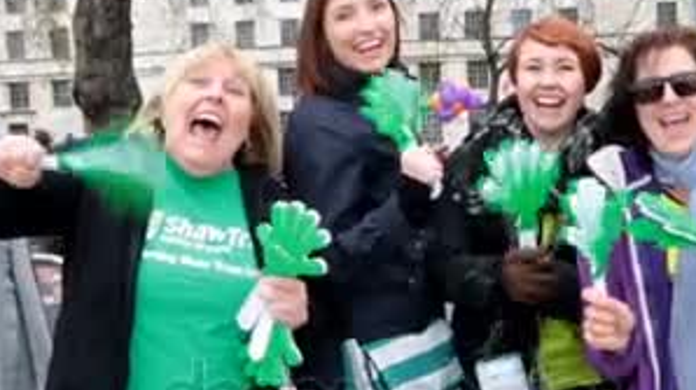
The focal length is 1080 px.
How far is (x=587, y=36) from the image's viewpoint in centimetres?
250

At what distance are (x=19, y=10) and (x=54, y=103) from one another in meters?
56.7

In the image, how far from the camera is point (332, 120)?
2471 millimetres

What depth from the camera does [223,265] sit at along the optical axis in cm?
221

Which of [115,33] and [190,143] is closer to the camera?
[190,143]

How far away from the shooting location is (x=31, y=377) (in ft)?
8.30

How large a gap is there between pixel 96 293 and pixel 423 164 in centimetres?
73

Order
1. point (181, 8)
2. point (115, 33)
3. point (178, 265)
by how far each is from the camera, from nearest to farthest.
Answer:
point (178, 265)
point (115, 33)
point (181, 8)

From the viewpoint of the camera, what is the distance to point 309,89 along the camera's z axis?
8.45 ft

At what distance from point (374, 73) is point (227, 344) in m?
0.75

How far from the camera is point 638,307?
89.3 inches

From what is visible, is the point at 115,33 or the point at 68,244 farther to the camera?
the point at 115,33

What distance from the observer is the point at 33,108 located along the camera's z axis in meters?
71.0

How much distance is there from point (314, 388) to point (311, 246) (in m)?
0.50

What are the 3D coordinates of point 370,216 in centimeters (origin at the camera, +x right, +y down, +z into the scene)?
(5, 5, 235)

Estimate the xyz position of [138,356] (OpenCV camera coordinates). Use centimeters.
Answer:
(-42, 33, 220)

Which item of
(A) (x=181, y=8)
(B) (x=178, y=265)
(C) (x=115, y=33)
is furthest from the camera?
(A) (x=181, y=8)

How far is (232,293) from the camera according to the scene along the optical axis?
7.23 ft

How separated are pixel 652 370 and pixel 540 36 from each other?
0.79 metres

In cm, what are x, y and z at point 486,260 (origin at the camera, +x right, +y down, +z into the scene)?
(30, 14, 235)

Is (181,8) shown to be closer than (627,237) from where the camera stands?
No

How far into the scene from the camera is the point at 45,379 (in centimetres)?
250

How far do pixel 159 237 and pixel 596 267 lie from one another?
0.89 metres
